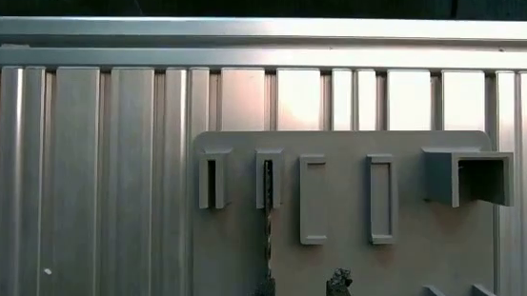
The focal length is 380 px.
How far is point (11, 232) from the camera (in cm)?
26.5
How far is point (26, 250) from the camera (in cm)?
26.5
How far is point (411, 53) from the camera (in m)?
0.273
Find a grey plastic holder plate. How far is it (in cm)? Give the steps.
Position in the image: (354, 210)
Edge pixels: (192, 245), (493, 245)
Apparent span = 493 - 192 = 301 px
Actual span ≈ 21.0 cm
Depth = focal length · actual span / apparent span = 380 · 21.0 / 301 = 26.5 cm
